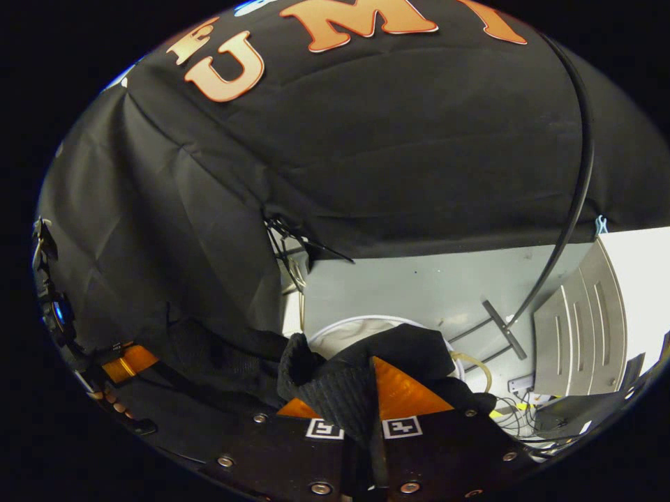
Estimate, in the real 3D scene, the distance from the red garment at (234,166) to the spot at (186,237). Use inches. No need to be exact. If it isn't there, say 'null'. null
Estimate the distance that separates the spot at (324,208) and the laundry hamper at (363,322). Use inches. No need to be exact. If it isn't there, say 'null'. The laundry hamper at (363,322) lies at a distance from the spot at (324,208) of about 25 in.
